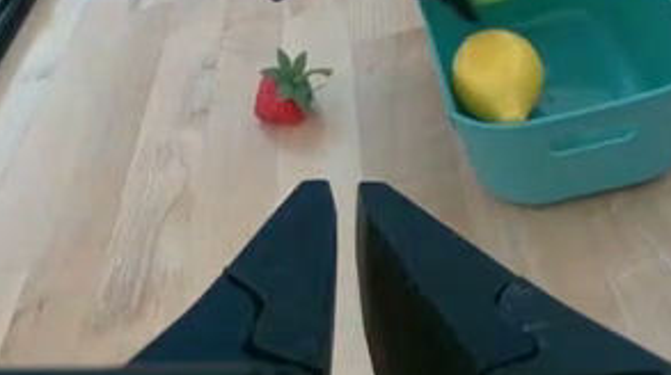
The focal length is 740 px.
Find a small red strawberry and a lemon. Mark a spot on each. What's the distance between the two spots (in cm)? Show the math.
Small red strawberry: pixel (287, 92), depth ≈ 41.0 cm
Lemon: pixel (495, 60), depth ≈ 34.8 cm
Gap across the image ≈ 9.8 cm
Depth gap = 41.0 - 34.8 = 6.2 cm
Total distance = √(gap across the image² + depth gap²) = √(9.8² + 6.2²) = 11.6 cm
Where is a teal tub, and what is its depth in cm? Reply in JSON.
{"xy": [598, 14], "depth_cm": 39.3}
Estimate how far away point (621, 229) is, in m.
0.300
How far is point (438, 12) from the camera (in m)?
0.383
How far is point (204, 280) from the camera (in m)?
0.355
